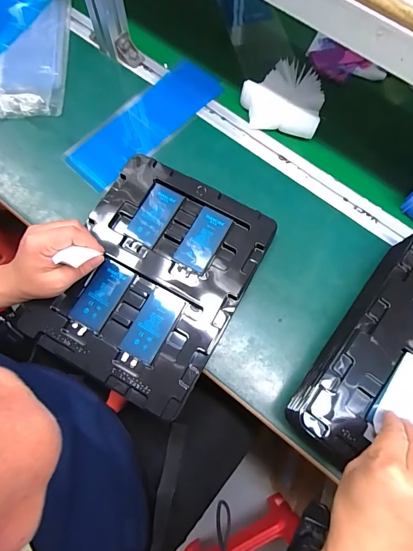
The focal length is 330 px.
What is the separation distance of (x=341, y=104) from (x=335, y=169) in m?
0.221

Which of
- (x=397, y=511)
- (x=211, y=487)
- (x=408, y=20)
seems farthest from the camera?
(x=211, y=487)

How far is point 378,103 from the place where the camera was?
618mm

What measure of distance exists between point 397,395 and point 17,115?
633 mm

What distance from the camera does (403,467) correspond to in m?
0.257

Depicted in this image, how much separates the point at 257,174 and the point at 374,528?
0.427m

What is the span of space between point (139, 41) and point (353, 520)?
0.706 m

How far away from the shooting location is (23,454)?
0.071m

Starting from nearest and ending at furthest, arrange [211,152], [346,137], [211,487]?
[211,152] < [211,487] < [346,137]

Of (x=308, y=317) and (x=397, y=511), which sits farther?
(x=308, y=317)

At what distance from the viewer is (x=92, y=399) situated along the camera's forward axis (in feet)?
1.352

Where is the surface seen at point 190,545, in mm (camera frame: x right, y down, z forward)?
(-47, 772, 950)

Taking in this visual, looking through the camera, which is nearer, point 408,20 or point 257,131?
point 408,20

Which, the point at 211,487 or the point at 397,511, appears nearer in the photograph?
the point at 397,511

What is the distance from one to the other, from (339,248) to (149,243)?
0.263 m

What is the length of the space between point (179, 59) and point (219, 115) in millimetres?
123

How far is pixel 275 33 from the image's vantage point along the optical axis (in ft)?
2.032

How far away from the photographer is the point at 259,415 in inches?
15.74

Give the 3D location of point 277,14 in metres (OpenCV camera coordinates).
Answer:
(0.128, -0.468, 0.595)

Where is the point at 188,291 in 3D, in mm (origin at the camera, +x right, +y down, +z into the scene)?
(-22, 20, 408)

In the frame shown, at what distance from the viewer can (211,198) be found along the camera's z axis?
1.432 feet

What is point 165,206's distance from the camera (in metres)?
0.438

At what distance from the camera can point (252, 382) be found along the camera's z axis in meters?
0.411
